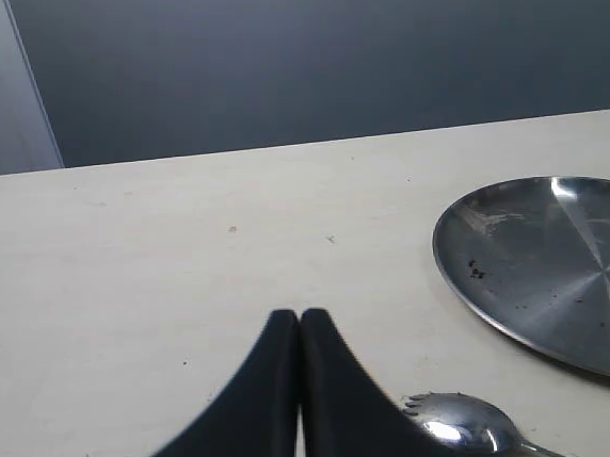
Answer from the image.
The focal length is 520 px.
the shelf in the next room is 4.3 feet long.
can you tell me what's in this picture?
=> a pale tabletop with part of a round dark metal dish on the right, a shiny metal spoon-like utensil near the bottom, and a dark pointed gripper shape at the bottom edge.
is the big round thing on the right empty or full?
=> it looks empty from what's in view.
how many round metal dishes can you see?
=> there's one.
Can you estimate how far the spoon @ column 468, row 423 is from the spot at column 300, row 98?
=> It's about 81.0 cm.
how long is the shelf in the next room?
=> it's 4.3 feet long.
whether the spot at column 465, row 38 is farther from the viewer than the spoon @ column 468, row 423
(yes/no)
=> Yes
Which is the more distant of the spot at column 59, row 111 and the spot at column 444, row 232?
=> The spot at column 59, row 111.
